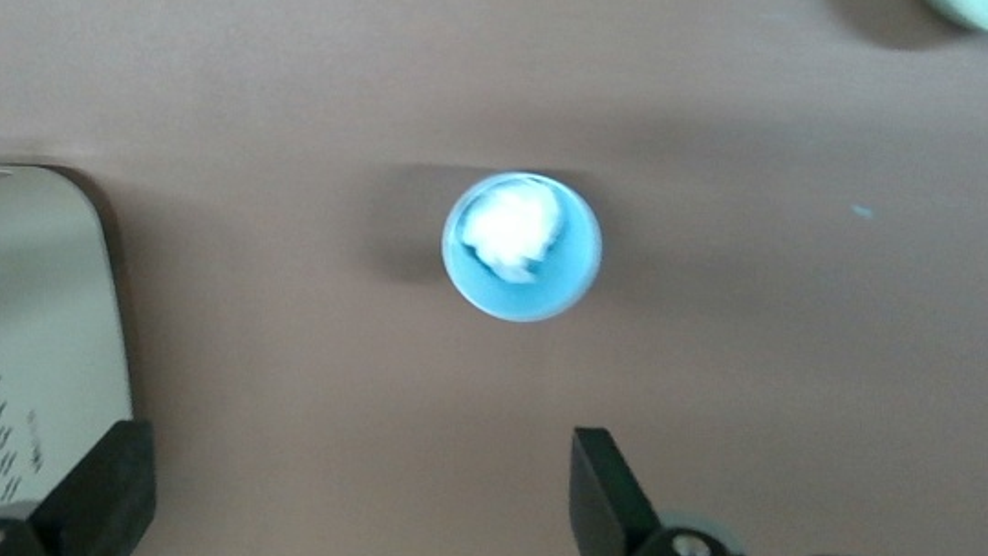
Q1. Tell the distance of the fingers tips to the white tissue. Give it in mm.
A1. 252 mm

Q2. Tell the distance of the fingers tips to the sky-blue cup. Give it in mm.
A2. 235 mm

